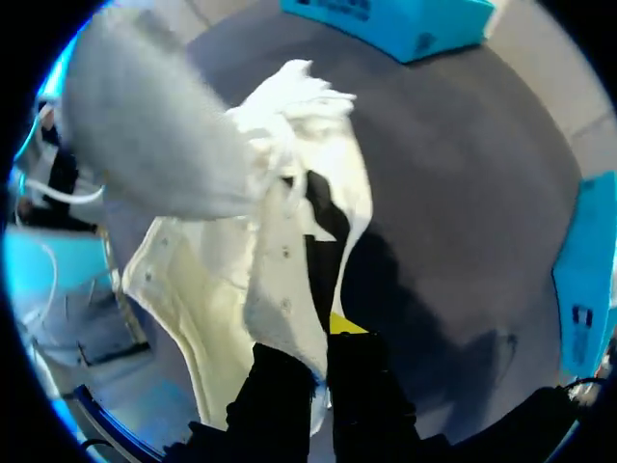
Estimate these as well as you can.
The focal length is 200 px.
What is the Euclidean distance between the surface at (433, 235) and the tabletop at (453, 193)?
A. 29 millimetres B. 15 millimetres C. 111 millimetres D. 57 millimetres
D. 57 millimetres
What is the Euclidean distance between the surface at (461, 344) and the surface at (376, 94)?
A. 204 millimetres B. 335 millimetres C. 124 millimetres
B. 335 millimetres
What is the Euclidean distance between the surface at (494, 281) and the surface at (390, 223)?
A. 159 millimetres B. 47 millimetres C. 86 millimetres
A. 159 millimetres
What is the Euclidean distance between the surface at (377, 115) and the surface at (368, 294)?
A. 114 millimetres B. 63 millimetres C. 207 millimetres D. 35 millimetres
C. 207 millimetres
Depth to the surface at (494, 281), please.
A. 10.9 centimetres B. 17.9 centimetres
B. 17.9 centimetres
